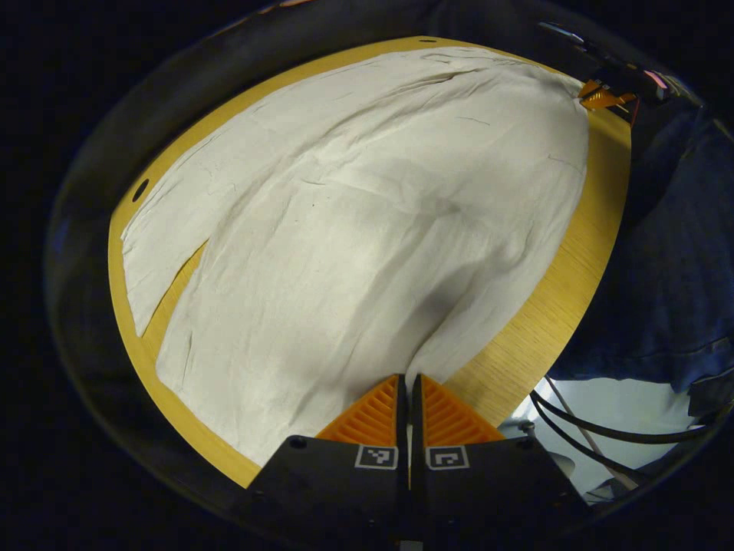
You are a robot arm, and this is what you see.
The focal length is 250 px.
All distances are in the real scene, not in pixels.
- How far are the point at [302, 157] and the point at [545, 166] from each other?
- 0.209m.
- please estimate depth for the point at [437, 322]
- 0.136m.
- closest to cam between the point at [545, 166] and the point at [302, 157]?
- The point at [545, 166].
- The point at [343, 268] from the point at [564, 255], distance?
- 0.148m.
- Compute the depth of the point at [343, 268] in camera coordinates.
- 0.152m.
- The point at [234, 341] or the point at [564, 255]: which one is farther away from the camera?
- The point at [234, 341].
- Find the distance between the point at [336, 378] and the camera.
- 0.140m.
